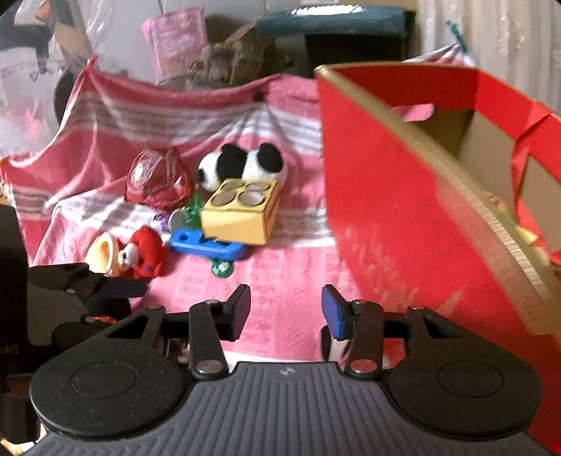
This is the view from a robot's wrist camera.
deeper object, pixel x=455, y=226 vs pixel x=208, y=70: Pixel x=208, y=70.
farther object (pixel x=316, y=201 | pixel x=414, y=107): Pixel x=316, y=201.
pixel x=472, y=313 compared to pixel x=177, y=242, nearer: Pixel x=472, y=313.
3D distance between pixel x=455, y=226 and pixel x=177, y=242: 400 mm.
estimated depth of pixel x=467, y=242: 110 mm.
